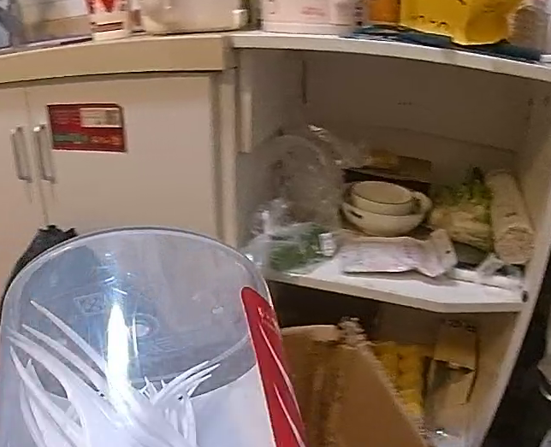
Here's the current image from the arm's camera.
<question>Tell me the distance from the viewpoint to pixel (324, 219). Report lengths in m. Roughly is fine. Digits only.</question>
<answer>0.88</answer>
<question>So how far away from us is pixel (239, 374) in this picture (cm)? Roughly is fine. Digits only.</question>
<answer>9</answer>
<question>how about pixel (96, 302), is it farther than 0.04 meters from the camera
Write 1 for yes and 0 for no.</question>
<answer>1</answer>
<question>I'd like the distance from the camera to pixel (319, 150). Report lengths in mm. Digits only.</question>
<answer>875</answer>
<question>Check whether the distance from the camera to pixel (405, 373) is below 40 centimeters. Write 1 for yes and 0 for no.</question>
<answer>0</answer>
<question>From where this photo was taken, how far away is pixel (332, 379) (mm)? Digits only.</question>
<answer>408</answer>
